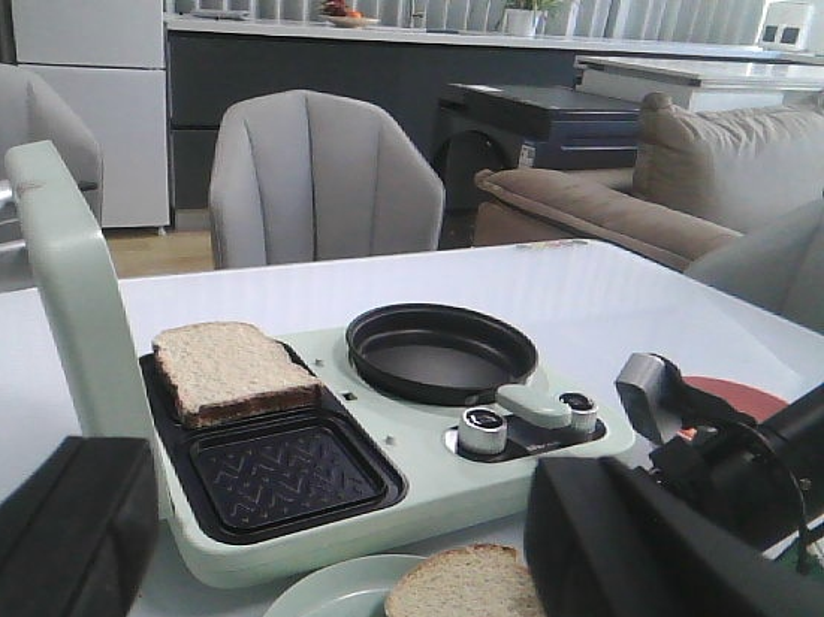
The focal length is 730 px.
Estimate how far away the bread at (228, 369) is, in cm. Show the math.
True size ≈ 9.9 cm
Opposite edges: (168, 382), (289, 356)
Size in the image = √((289 − 168)² + (382 − 356)²) = 124 px
Distance = focal length × true size ÷ size in the image = 730 × 9.9 ÷ 124 = 58.3 cm
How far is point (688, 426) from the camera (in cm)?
45.4
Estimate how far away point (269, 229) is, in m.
1.457
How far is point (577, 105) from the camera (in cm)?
220.9
